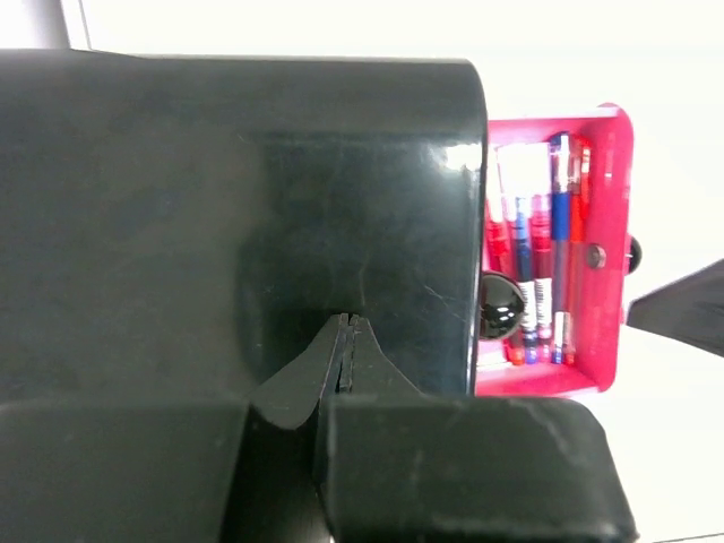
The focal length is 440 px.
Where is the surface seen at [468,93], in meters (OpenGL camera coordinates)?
(0.033, 0.058, -0.143)

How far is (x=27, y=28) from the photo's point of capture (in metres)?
0.284

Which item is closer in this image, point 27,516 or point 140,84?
point 27,516

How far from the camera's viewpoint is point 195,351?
0.145m

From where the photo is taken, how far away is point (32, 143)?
0.437ft

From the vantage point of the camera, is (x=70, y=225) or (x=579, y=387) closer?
(x=70, y=225)

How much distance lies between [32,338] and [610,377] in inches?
11.09

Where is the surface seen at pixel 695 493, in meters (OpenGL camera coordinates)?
(0.303, -0.204, -0.404)

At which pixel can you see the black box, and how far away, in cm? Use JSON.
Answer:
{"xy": [227, 204], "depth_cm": 14.0}

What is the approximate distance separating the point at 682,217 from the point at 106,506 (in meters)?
0.418

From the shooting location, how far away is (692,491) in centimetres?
40.4

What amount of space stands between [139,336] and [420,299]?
0.093 metres

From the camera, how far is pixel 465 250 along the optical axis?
14.9 centimetres

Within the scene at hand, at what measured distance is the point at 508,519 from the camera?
0.093ft

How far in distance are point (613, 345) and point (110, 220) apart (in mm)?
261

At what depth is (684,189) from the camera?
0.341 m

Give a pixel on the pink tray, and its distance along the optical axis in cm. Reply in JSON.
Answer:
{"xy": [611, 226], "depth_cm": 24.9}

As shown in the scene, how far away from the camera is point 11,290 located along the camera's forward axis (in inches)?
5.41
